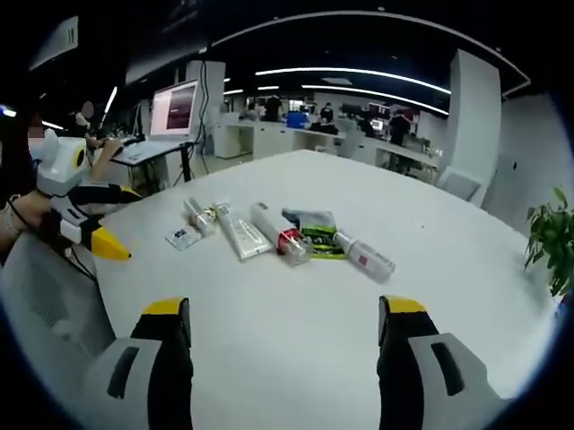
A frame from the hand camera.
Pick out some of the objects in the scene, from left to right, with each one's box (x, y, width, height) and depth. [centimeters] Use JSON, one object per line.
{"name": "white desk", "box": [111, 139, 80, 48], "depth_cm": 46.5}
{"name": "computer monitor", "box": [150, 81, 48, 55], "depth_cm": 58.0}
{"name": "small clear bottle", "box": [184, 198, 31, 38], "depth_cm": 35.3}
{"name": "white tube", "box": [214, 202, 60, 58], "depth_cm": 32.2}
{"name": "white desk", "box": [214, 121, 132, 38], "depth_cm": 274.8}
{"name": "white tube", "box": [251, 202, 62, 64], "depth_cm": 30.6}
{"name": "green snack packet", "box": [282, 209, 63, 50], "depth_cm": 39.3}
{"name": "clear plastic bottle", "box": [335, 230, 61, 53], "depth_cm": 26.7}
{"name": "computer monitor", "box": [341, 103, 22, 13], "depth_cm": 414.5}
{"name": "white desk", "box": [352, 137, 87, 31], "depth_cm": 197.2}
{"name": "computer monitor", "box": [369, 102, 21, 17], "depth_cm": 382.7}

